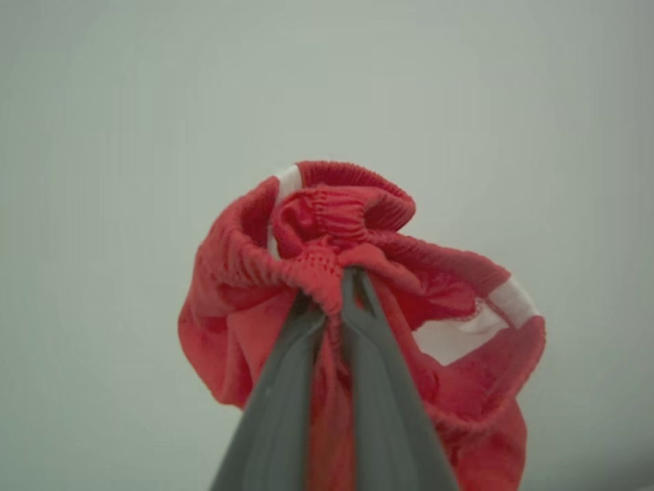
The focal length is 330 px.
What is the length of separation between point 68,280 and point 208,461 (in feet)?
0.991

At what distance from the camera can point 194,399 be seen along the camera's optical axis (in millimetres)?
426

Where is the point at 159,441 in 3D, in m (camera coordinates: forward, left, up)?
(0.430, 0.228, -0.266)

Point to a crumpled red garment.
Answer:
(335, 225)

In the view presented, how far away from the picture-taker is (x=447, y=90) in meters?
0.411

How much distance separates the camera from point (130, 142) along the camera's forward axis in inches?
15.88

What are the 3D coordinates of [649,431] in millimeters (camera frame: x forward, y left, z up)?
(464, -495, -284)

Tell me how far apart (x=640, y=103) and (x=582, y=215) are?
0.536 feet

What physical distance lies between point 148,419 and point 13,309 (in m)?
0.224

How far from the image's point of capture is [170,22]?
1.313 feet

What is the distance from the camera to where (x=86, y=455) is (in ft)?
1.405

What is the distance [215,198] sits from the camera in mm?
408

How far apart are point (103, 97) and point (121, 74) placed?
3.6 centimetres

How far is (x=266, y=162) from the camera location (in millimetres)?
409

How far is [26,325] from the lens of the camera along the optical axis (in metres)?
0.408
